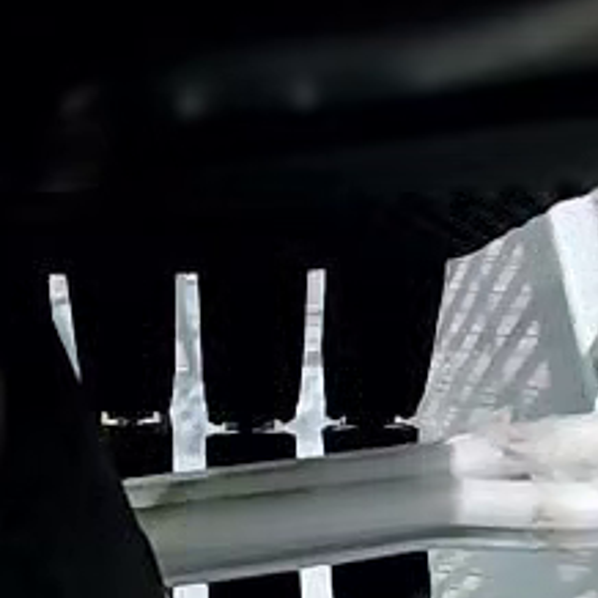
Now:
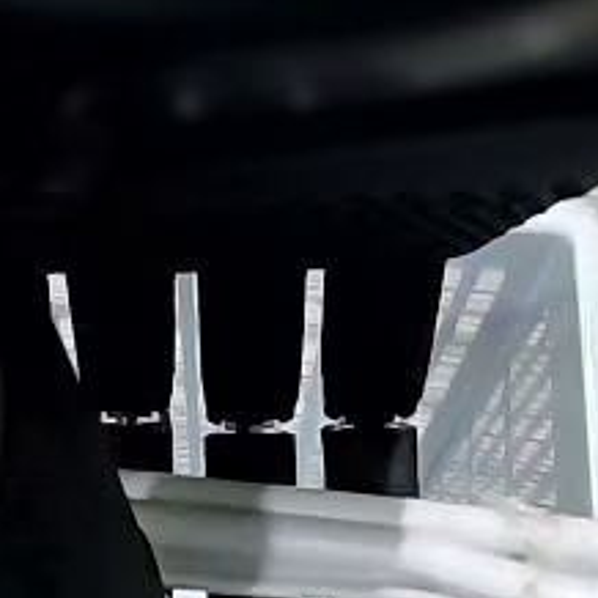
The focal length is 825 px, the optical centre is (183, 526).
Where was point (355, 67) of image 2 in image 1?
on the gripper
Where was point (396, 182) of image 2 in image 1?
on the gripper
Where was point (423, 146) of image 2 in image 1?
on the gripper
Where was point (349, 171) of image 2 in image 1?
on the gripper
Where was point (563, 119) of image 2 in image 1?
on the gripper
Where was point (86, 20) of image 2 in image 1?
on the gripper
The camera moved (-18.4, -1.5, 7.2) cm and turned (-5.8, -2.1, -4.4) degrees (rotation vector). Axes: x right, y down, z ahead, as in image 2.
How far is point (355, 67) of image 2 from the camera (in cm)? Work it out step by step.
In image 1: it moves with the camera, so can't triangulate
Depth by eye ≈ 4.8 cm
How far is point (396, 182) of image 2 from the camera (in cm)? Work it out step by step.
In image 1: it moves with the camera, so can't triangulate
Depth by eye ≈ 5.8 cm
